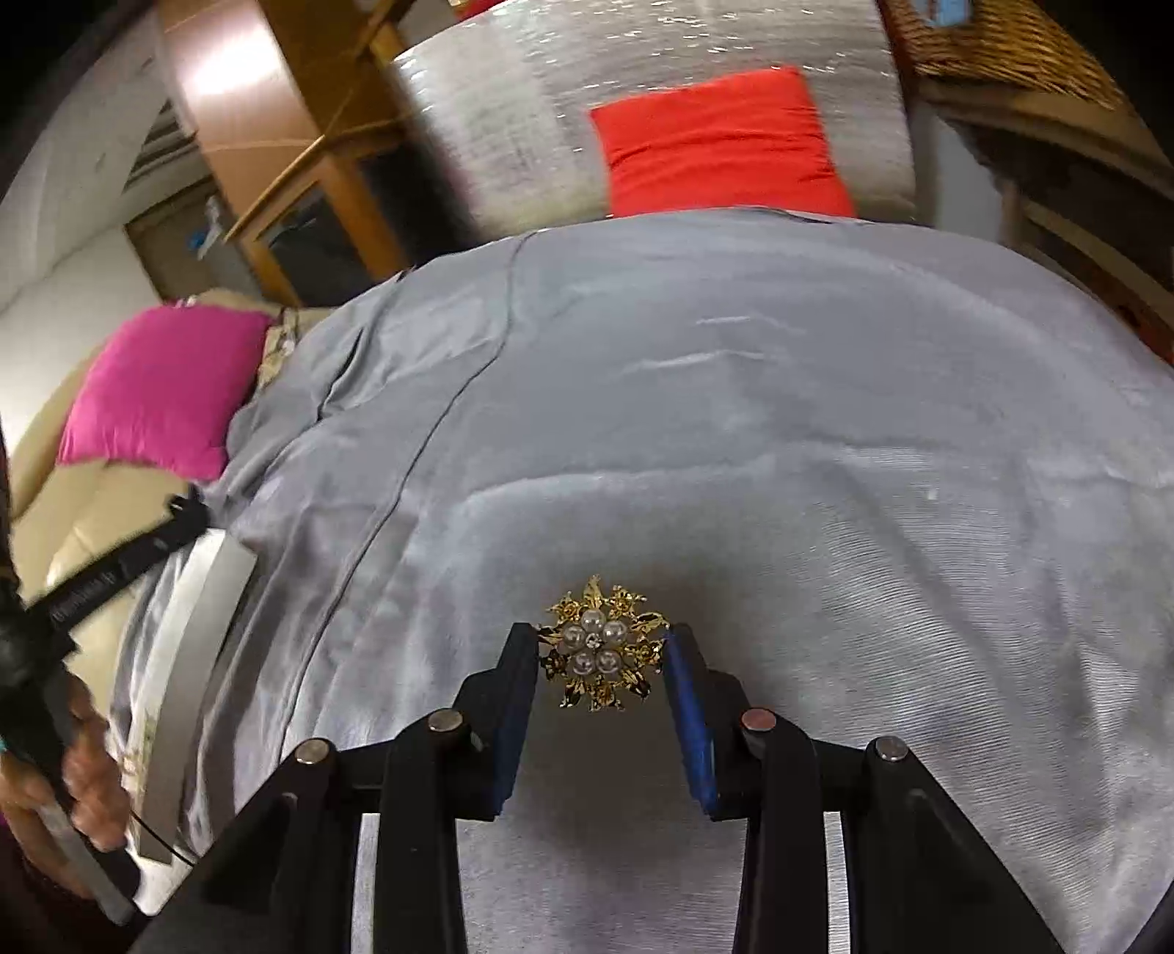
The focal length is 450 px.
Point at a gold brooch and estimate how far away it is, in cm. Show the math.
Location: (601, 643)
Edges: (546, 626), (641, 669)
Apparent span = sqrt((641 - 546)^2 + (669 - 626)^2) = 104 px
Physical span: about 2.9 cm
Distance = focal length * physical span / apparent span = 450 * 2.9 / 104 = 12.5 cm
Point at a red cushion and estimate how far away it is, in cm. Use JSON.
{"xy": [682, 140], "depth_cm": 55.1}
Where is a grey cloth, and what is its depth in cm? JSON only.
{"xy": [886, 459], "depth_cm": 19.3}
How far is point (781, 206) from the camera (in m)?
0.518
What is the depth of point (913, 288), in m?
0.283
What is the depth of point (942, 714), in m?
0.114
